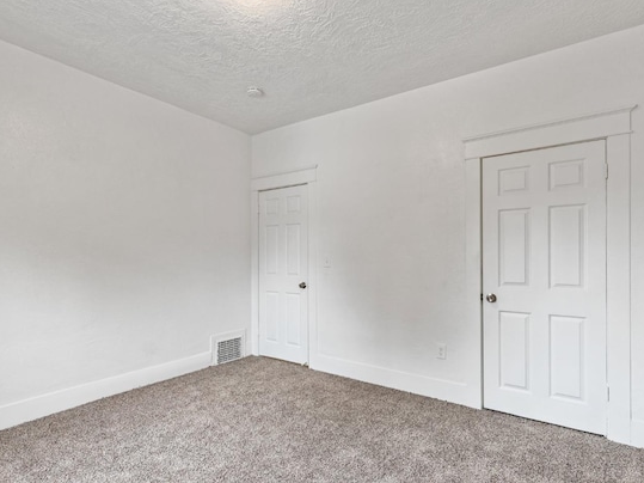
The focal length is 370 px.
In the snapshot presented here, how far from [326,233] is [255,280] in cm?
118

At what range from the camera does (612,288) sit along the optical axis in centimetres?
239

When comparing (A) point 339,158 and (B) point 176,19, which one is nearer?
(B) point 176,19

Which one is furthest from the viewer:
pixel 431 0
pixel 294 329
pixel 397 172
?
pixel 294 329

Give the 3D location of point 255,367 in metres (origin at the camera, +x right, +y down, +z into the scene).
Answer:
(-0.71, 1.32, 3.84)

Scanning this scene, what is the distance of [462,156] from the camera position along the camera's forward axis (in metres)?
2.97

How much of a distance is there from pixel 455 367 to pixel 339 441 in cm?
118

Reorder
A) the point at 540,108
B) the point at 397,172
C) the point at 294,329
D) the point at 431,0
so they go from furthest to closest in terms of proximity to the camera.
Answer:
1. the point at 294,329
2. the point at 397,172
3. the point at 540,108
4. the point at 431,0

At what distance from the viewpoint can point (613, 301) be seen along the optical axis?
2387 millimetres

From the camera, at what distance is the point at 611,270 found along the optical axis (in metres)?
2.40

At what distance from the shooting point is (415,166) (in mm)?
3208

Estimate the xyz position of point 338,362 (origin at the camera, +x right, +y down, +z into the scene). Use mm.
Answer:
(162, 1199, 3634)

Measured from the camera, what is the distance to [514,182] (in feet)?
9.04

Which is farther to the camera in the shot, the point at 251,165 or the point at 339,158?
the point at 251,165

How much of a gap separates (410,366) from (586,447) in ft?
4.14

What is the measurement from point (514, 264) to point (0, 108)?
3824 mm

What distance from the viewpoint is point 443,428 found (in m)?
2.53

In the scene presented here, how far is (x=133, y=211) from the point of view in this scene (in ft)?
10.7

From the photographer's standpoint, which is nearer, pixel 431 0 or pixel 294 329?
pixel 431 0

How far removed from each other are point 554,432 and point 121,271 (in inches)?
138

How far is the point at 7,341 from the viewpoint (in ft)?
8.17

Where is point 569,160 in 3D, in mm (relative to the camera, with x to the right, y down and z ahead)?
(1694, -554, 2556)

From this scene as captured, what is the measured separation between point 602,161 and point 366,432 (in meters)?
2.36
